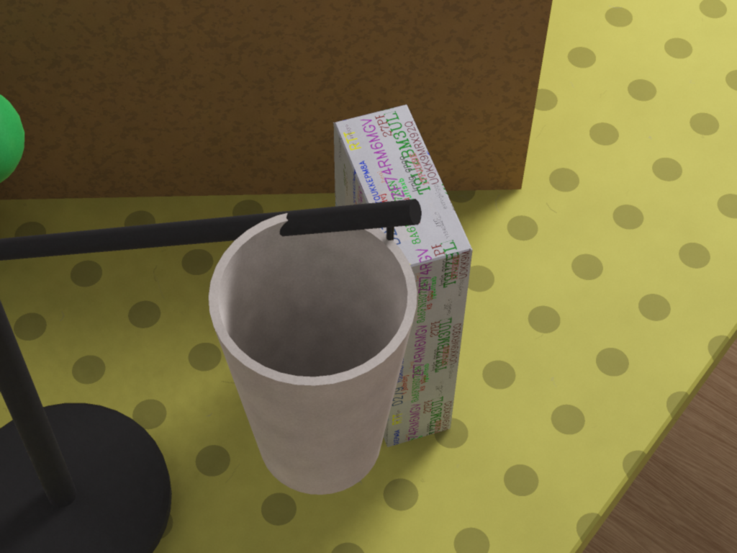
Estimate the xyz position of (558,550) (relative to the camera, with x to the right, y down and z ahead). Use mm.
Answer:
(99, 143, 720)

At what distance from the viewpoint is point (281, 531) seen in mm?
725

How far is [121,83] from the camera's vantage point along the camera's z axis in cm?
75.8

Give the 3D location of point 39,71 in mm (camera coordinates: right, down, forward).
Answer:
(-178, -111, 748)

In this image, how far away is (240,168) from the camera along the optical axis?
2.705ft

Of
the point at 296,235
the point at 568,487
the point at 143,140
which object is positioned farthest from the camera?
the point at 143,140

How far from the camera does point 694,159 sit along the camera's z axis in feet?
2.83

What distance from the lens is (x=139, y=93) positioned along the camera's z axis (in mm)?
765

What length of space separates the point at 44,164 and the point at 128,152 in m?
0.05

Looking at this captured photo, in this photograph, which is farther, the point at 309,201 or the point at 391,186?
the point at 309,201

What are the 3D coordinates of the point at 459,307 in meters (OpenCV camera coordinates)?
(0.043, 0.015, 0.652)

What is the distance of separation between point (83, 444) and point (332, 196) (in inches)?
8.61

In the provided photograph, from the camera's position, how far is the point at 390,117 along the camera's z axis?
0.66 meters

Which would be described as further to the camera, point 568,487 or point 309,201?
point 309,201

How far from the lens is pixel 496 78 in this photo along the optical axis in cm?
76.4

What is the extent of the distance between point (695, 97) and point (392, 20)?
26.1cm

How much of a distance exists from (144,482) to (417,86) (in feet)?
0.86

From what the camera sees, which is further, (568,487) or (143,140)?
(143,140)

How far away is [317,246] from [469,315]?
1.117ft

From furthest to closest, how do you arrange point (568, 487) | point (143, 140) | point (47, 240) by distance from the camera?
point (143, 140) > point (568, 487) > point (47, 240)

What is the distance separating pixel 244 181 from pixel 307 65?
11.0 centimetres

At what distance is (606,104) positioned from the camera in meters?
0.89

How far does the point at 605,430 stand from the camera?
75.9 cm
